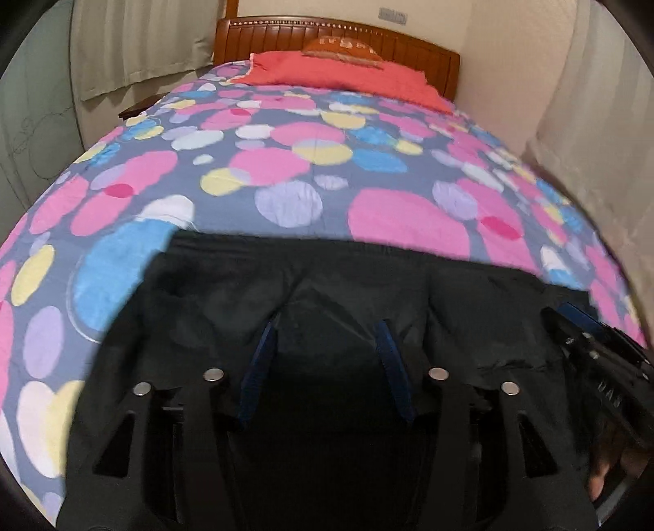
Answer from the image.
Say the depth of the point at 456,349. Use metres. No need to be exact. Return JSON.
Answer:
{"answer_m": 0.17}
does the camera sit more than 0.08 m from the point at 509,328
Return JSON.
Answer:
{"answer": true}
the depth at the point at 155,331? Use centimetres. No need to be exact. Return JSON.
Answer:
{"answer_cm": 15}
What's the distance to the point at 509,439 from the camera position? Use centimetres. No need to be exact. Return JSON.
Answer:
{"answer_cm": 4}
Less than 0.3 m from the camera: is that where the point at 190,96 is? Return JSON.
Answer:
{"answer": false}
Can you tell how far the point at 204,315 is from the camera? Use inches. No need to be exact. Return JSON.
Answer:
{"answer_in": 6}
